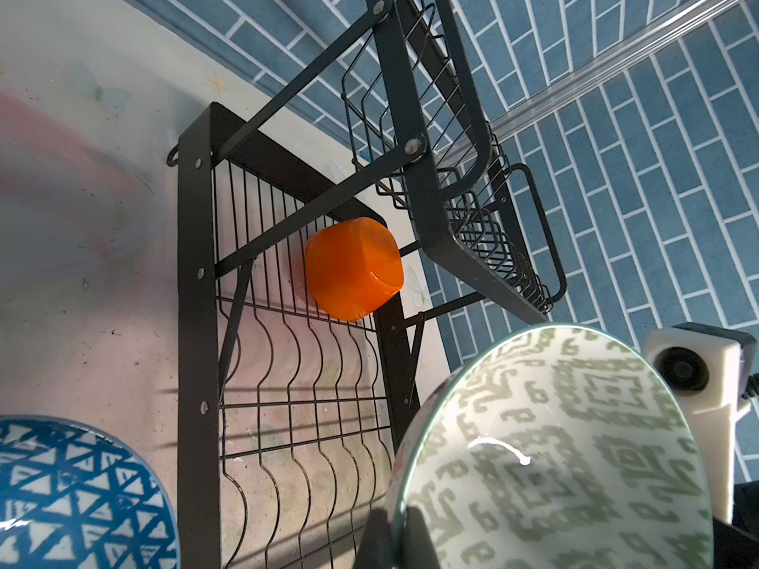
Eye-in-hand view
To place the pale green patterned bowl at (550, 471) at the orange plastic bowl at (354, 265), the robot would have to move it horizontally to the left in the image.
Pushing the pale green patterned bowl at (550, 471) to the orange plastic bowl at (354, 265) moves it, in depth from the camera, farther
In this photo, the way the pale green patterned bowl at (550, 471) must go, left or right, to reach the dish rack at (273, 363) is left.
